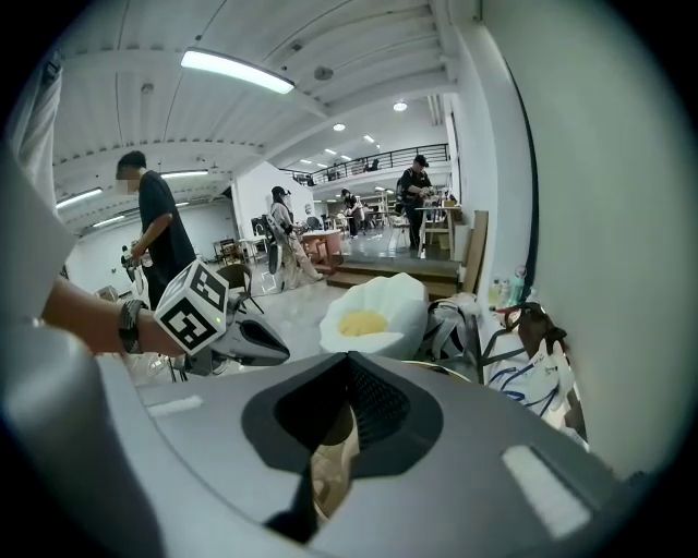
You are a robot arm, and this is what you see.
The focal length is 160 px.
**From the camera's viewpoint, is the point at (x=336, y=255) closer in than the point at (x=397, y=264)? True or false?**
False.

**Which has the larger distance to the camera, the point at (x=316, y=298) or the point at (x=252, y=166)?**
The point at (x=252, y=166).

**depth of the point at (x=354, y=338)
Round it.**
1.0 m.

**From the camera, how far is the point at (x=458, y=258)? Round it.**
2.1 m.

